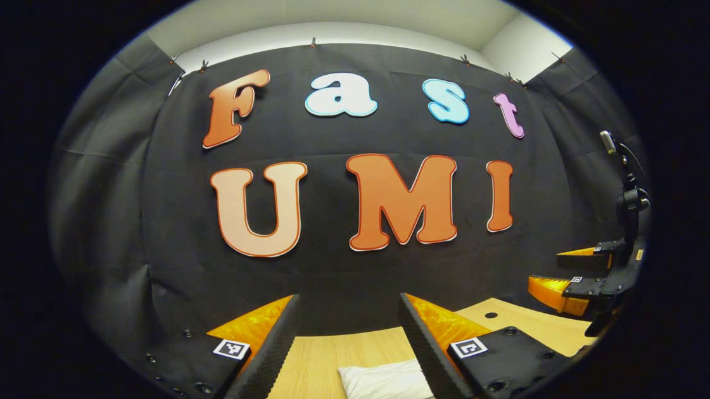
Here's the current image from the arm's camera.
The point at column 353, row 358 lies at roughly 40.7 centimetres from the camera.
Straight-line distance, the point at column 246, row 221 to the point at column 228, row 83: 63.6 centimetres.
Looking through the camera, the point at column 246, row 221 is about 55.9 centimetres away.
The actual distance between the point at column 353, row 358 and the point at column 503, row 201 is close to 77.9 centimetres.
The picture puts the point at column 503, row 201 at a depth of 59.0 centimetres.
